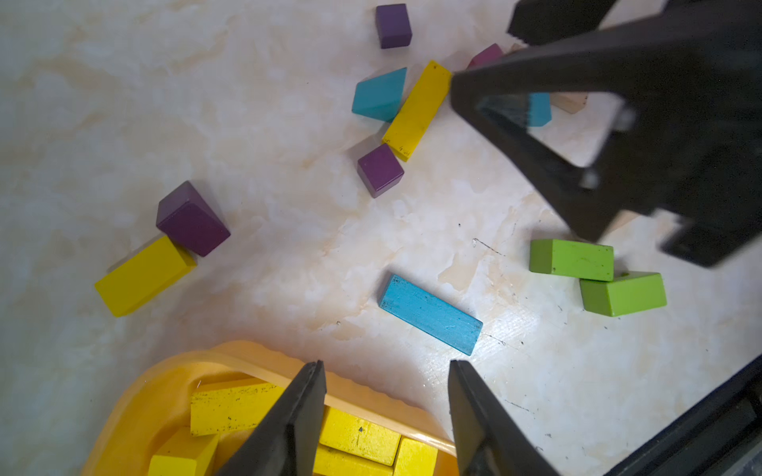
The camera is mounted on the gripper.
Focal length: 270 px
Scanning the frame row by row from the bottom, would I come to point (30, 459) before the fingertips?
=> Yes
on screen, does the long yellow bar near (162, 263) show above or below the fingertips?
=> Above
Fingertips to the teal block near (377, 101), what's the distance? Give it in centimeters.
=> ~21 centimeters
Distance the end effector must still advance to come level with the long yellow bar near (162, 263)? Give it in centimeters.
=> ~11 centimeters
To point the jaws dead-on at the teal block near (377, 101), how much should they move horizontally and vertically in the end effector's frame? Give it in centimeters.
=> 1 centimeter left; 7 centimeters up
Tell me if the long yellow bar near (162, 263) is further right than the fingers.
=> No
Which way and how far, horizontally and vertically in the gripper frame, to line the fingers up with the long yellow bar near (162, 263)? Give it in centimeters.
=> 17 centimeters left; 3 centimeters down
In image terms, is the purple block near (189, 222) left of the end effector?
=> Yes
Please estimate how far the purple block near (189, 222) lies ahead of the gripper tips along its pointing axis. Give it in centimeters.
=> ~12 centimeters
